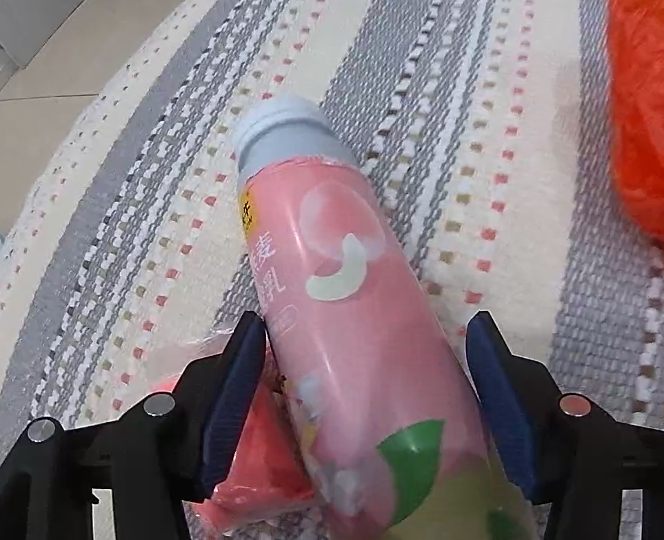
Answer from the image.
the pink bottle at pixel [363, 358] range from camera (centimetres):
9.8
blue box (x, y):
blue box not found
